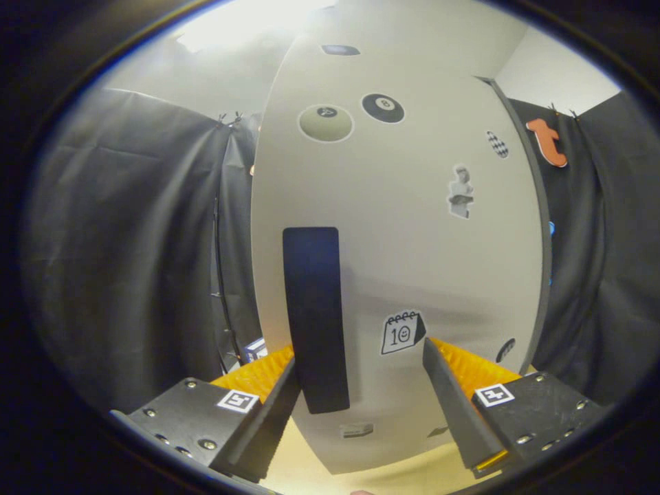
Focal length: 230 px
range to the spot at (198, 247): 713 mm
range to the spot at (239, 357): 756 mm
range to the spot at (200, 280): 713 mm
